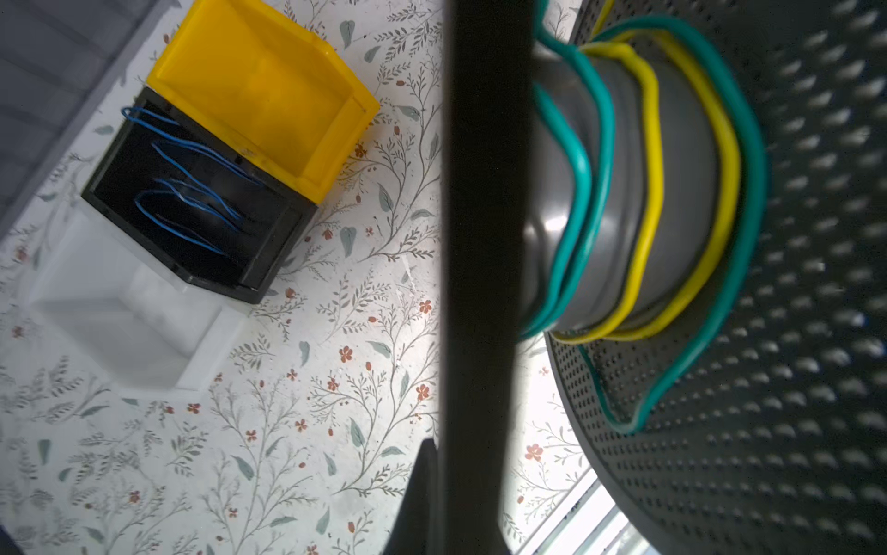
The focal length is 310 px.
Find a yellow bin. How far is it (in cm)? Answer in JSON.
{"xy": [251, 74], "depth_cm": 36.5}
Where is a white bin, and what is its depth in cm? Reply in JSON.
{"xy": [155, 330], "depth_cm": 37.4}
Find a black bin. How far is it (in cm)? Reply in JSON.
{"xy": [238, 274], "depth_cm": 34.5}
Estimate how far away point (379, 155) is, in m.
0.355
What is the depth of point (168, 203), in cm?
36.1
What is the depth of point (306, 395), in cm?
35.8
